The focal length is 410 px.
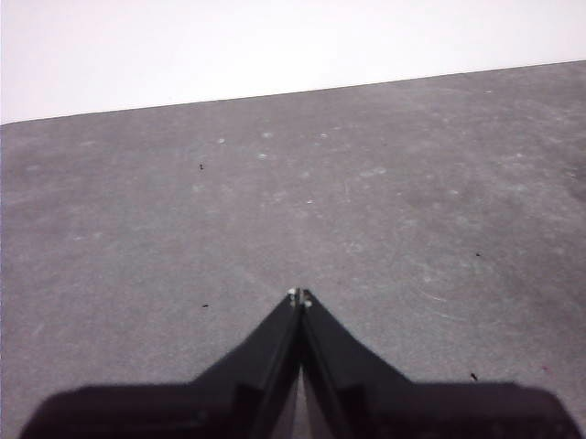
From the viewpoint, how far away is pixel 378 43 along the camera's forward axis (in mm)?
779

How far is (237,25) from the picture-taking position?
0.707 m

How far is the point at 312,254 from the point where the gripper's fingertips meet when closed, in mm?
225

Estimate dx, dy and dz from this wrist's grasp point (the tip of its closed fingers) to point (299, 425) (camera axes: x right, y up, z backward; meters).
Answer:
(0.000, -0.086, -0.097)

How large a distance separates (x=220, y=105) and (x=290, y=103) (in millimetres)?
125

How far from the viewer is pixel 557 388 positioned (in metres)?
0.241

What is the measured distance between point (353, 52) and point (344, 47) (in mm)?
22

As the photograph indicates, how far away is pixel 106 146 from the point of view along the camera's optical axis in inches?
23.23

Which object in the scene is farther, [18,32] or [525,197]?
[18,32]

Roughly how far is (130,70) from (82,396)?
0.751 metres

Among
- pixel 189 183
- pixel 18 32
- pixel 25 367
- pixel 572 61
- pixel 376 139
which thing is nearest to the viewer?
pixel 25 367

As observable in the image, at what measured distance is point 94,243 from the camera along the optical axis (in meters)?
0.386

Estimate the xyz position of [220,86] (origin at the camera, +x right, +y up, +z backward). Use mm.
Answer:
(-143, 241, -751)

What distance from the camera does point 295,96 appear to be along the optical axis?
76.7 centimetres

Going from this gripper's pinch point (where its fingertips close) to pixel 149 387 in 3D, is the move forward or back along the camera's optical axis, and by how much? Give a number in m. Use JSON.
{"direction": "back", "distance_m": 0.075}

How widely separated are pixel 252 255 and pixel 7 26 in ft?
1.939

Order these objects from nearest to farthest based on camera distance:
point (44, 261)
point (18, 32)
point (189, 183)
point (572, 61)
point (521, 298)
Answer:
point (521, 298), point (44, 261), point (189, 183), point (18, 32), point (572, 61)

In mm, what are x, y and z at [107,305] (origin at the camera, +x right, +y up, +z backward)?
(-145, -65, -316)

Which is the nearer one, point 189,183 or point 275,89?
point 189,183

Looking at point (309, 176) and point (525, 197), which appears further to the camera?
point (309, 176)

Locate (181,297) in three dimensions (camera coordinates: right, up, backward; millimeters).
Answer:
(-91, -60, -320)

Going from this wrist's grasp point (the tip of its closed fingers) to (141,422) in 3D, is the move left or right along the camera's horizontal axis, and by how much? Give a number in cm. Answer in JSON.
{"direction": "left", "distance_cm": 2.0}

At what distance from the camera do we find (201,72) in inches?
28.81

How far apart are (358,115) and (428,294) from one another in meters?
0.419

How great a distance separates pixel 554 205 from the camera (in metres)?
0.408

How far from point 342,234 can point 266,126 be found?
1.020ft

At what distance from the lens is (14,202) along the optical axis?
1.517 ft
